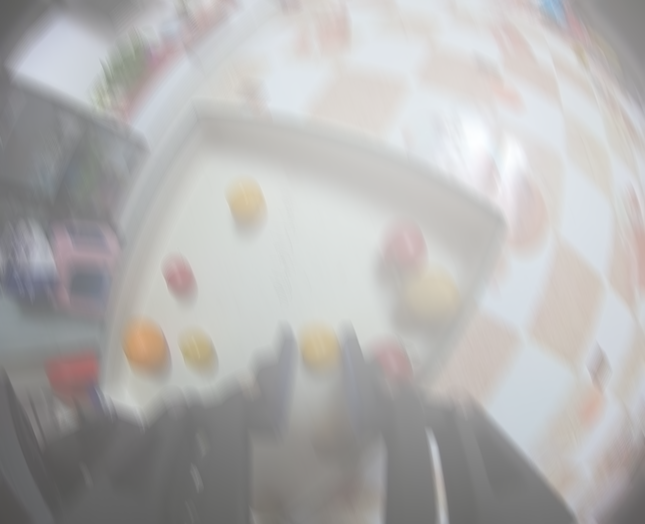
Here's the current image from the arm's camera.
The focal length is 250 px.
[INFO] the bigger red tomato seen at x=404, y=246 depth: 105 mm
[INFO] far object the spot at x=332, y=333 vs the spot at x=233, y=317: The spot at x=233, y=317
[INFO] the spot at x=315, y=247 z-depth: 137 mm
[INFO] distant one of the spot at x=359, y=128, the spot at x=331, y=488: The spot at x=359, y=128
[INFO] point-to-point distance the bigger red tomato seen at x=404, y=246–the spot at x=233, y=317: 108 mm
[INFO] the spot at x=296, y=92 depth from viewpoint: 156 mm
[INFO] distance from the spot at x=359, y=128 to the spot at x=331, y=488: 214 mm
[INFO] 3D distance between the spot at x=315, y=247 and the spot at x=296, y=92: 131 mm
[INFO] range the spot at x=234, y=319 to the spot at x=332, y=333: 63 mm
